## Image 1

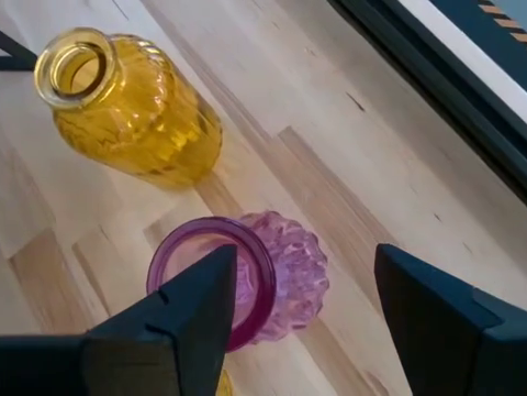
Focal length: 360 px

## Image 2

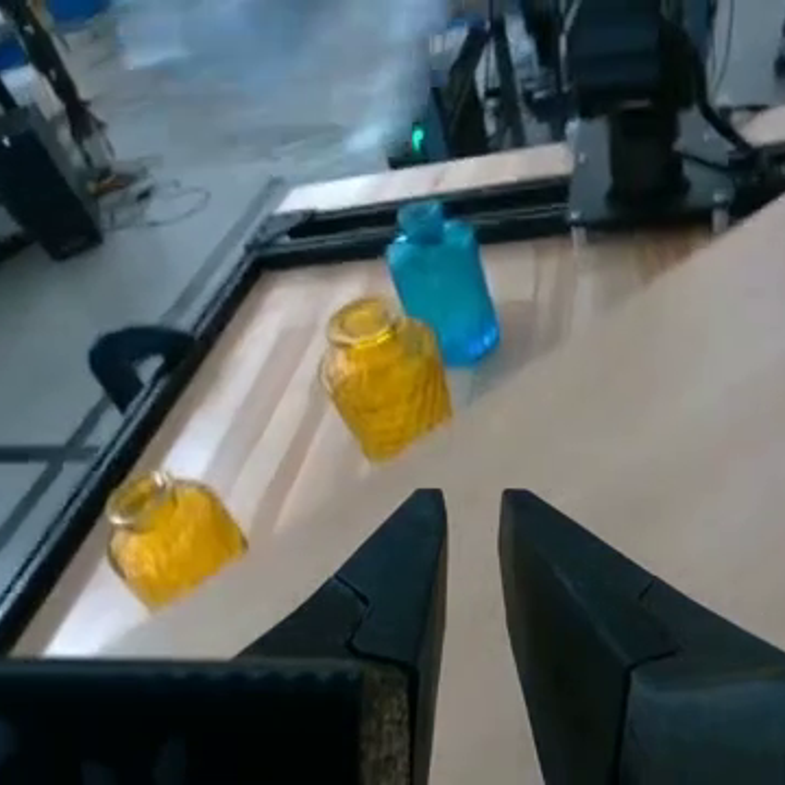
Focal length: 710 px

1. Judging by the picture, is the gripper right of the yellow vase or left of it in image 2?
Right.
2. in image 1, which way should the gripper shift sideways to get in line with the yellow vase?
Left.
